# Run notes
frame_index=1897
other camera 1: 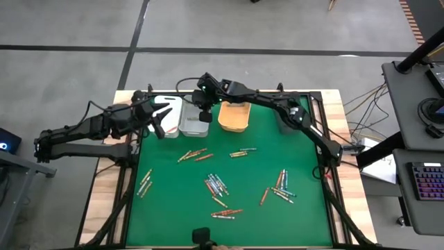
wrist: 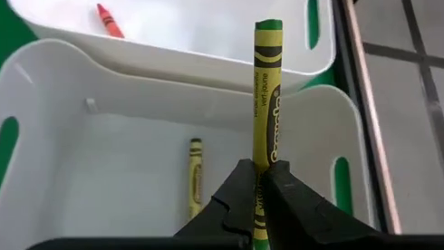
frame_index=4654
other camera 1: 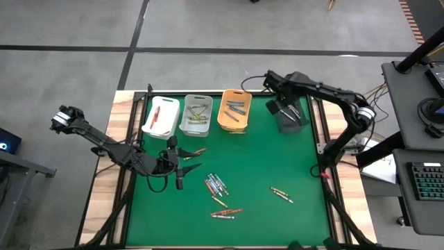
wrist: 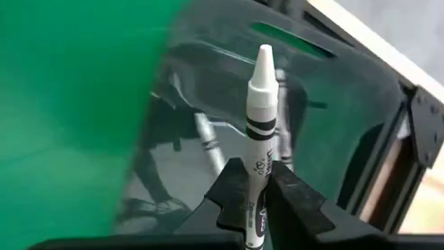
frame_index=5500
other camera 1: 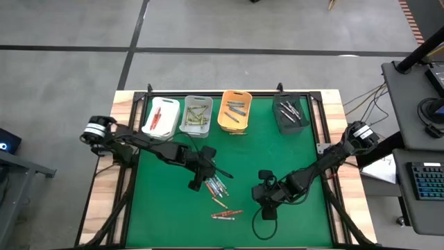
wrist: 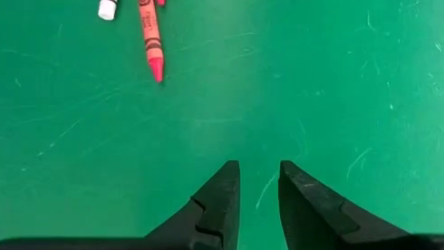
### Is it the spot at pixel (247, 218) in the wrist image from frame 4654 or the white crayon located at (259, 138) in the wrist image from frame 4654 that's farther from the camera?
I think the white crayon located at (259, 138) in the wrist image from frame 4654.

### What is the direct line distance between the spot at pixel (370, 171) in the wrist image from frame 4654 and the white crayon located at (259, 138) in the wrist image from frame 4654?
That's roughly 20.8 centimetres.

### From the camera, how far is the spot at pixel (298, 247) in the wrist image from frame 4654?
About 6.6 centimetres from the camera.

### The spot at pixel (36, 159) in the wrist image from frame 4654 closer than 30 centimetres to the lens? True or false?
True

